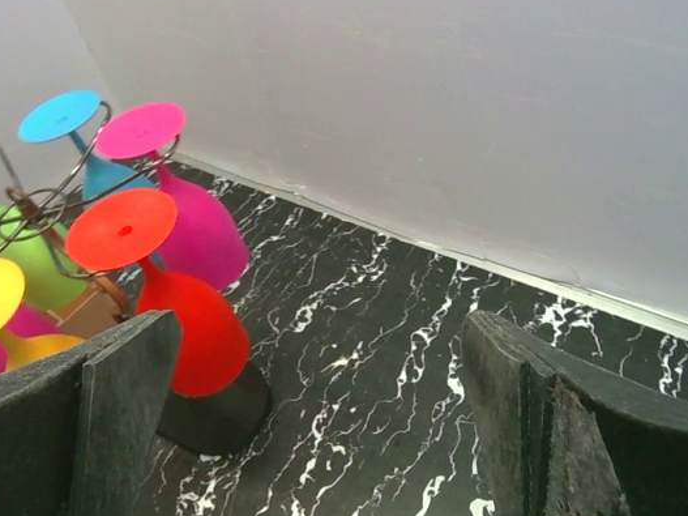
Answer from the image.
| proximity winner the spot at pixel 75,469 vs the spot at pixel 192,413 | the spot at pixel 75,469 |
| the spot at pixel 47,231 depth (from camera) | 0.395 m |
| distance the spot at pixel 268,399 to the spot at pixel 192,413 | 0.090 m |
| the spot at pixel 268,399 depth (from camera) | 0.606 m |
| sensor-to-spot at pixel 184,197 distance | 0.455 m |
